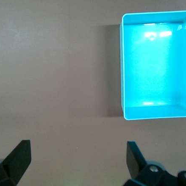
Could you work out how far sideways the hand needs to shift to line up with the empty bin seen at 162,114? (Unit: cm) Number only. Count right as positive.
24.6

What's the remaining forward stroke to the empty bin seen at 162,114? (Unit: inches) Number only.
14.1

